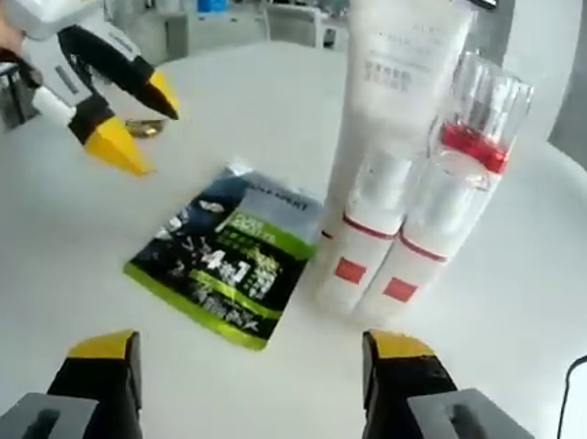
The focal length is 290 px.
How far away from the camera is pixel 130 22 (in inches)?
97.49

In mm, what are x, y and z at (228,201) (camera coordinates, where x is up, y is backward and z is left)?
(16, -251, 57)

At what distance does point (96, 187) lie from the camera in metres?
0.245

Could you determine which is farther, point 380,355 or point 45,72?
point 45,72

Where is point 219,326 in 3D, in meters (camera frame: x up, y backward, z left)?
(-0.067, -0.167, 0.044)

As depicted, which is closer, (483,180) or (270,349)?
(483,180)

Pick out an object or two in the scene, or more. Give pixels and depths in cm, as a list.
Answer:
- tall white tube [393, 85]: 12.3 cm

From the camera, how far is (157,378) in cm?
13.6

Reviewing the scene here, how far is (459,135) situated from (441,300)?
0.457ft

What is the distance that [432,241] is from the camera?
0.398ft

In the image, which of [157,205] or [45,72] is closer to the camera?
[45,72]

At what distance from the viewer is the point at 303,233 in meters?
0.235

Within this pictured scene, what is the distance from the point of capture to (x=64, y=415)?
0.145ft

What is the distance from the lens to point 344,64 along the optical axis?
0.767 m

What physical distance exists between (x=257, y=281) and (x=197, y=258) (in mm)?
48

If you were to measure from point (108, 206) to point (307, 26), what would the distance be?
1.919m

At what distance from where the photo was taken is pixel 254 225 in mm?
232

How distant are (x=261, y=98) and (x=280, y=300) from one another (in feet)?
1.222
